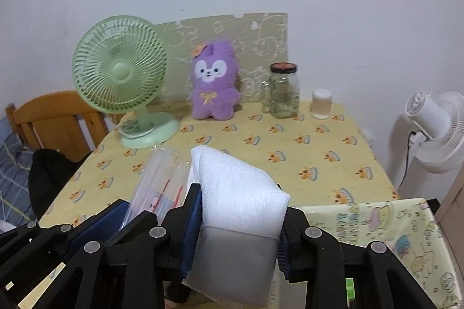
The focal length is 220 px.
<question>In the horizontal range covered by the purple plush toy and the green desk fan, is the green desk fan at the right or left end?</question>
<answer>left</answer>
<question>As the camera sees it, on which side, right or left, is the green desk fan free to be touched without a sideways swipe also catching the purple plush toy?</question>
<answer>left</answer>
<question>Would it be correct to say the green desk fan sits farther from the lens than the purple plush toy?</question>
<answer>no</answer>
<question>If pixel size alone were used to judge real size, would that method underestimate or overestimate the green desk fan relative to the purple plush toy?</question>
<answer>overestimate</answer>
